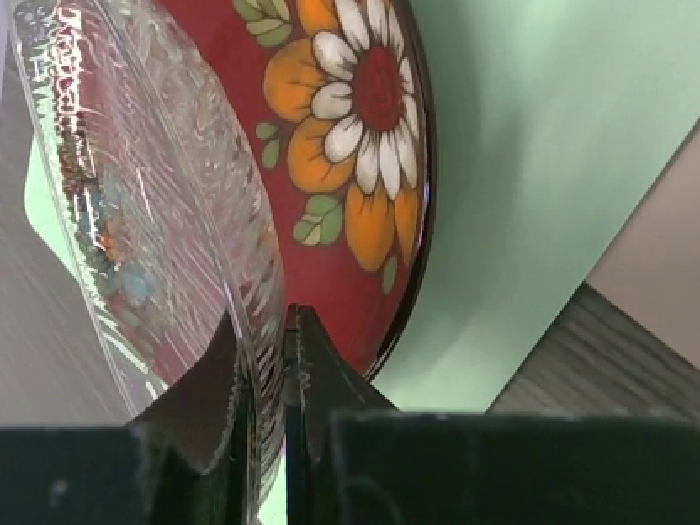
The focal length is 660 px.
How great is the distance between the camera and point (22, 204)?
31.3 centimetres

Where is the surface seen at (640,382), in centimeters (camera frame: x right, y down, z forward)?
(5.6, 2.3, 13.5)

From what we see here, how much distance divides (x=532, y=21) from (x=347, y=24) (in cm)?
4.1

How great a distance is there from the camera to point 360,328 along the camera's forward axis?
160 mm

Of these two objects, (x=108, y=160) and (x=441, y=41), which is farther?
(x=108, y=160)

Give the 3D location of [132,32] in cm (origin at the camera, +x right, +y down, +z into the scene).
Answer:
(-4.4, -4.6, 12.8)

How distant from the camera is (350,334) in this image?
0.534ft

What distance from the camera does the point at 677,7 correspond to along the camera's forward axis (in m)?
0.112

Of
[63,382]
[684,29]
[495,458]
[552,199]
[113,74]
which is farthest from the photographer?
[63,382]

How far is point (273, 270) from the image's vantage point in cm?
13.1

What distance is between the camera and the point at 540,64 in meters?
0.130

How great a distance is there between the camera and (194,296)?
163 millimetres

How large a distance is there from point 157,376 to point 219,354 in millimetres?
74

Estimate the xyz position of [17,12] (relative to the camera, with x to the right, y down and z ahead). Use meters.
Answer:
(-0.087, -0.066, 0.163)

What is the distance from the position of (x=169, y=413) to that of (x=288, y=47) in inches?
4.23

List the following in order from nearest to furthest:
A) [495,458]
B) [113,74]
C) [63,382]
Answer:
[495,458]
[113,74]
[63,382]

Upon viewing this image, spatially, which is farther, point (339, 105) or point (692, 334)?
point (339, 105)

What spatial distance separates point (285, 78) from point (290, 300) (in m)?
0.059

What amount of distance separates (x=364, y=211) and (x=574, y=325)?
52mm

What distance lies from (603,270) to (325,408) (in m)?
0.072

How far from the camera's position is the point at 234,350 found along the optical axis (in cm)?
11.1

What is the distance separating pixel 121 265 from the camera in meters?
0.180

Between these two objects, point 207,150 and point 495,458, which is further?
point 207,150
